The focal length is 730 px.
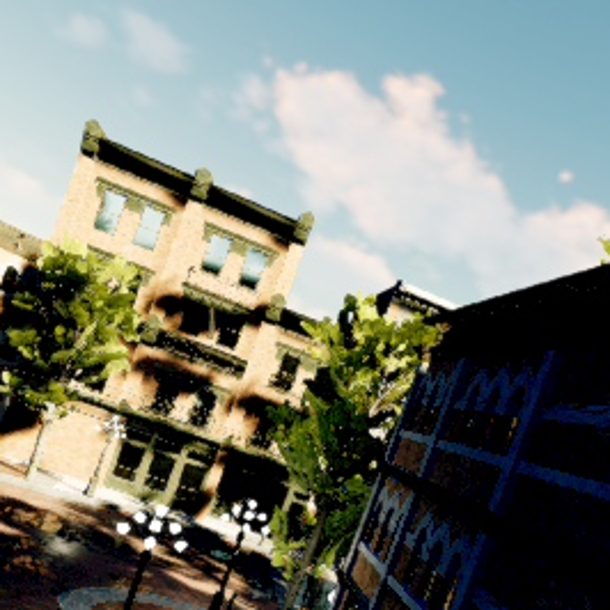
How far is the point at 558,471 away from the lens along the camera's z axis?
8.79 metres

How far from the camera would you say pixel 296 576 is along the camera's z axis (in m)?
19.6

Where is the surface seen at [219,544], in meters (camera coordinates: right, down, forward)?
(-3.78, 10.61, 31.26)

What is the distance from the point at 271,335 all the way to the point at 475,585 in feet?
88.2

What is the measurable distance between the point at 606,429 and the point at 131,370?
1159 inches

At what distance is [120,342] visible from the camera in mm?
35630

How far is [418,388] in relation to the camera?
55.7 ft

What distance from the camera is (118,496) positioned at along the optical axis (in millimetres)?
33872

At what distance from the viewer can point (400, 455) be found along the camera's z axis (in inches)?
644

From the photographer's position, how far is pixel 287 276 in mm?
36628

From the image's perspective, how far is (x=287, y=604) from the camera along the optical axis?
19.5 meters

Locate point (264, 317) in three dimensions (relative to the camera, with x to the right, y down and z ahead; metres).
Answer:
(-1.80, 0.90, 36.04)

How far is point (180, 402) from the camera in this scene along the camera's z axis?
35.6m

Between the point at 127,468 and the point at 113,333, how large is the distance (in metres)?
6.95

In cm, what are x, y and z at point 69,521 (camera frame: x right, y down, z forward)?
(-868, 816, 2706)
